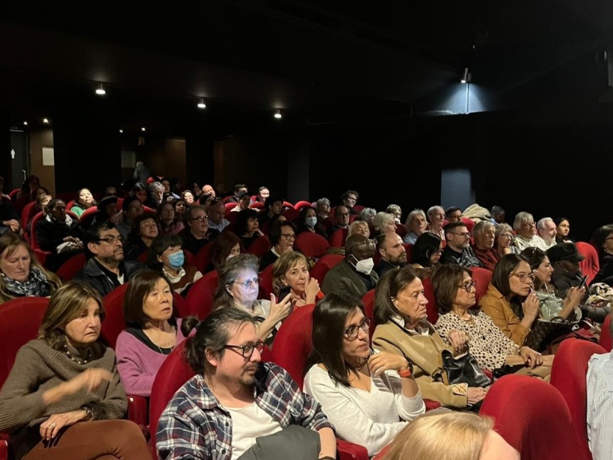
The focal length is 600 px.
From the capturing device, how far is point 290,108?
10910 millimetres

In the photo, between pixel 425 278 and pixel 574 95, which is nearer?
pixel 425 278

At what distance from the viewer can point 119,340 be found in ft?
8.73

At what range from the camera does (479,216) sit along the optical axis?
30.8 ft

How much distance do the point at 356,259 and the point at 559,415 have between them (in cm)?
248

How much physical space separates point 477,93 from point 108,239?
7653mm

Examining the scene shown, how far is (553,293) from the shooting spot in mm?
4251

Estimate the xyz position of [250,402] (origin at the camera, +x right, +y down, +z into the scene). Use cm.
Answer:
(-19, 58, 203)

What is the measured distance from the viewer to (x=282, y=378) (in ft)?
6.96

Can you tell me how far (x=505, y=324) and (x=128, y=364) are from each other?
2.24 meters

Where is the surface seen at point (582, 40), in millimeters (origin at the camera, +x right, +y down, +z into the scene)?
(4072, -2788, 8808)

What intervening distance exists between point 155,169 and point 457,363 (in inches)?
720

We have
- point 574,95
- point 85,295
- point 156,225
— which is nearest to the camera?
point 85,295

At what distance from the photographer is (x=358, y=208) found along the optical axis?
34.8 ft

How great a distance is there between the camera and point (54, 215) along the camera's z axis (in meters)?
6.00

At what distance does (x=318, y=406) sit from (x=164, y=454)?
1.86ft

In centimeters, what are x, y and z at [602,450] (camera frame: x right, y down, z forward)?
(91, 68, 184)

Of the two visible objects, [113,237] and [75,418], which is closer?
[75,418]

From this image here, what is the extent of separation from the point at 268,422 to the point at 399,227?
539cm

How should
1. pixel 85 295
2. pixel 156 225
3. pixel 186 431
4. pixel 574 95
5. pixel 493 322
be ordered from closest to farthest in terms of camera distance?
pixel 186 431 < pixel 85 295 < pixel 493 322 < pixel 156 225 < pixel 574 95

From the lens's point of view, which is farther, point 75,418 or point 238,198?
point 238,198

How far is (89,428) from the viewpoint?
2083 millimetres

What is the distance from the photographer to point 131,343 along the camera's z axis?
2.64 meters
